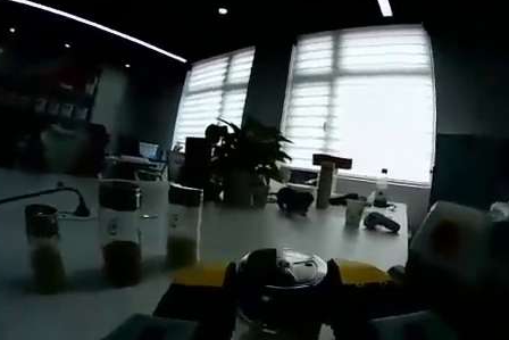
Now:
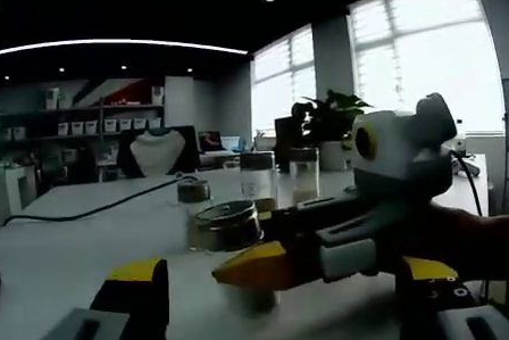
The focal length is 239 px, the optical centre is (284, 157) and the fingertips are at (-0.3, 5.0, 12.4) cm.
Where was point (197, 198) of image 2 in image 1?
[46, 232]
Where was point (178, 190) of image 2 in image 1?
[27, 219]
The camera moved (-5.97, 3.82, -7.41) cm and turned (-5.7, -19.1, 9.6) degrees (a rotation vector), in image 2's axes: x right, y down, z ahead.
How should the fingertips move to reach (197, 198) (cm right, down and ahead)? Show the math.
Same point in image 1: (46, 232)
Lens distortion: too large to triangulate
Depth by eye ≈ 28.3 cm
Right of the camera ≈ -10.9 cm
Down from the camera ≈ 5.2 cm
Offset = (right, down, depth) - fingertips = (-10.9, 5.2, 28.3) - (-0.3, 5.0, 12.4) = (-10.6, 0.2, 15.9) cm
If I closed now, would that point be between the fingertips? no
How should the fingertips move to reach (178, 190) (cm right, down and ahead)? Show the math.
Same point in image 1: (27, 219)
Lens distortion: too large to triangulate
Depth by eye ≈ 28.2 cm
Right of the camera ≈ -13.4 cm
Down from the camera ≈ 4.2 cm
Offset = (right, down, depth) - fingertips = (-13.4, 4.2, 28.2) - (-0.3, 5.0, 12.4) = (-13.1, -0.8, 15.8) cm
If I closed now, would that point be between the fingertips? no
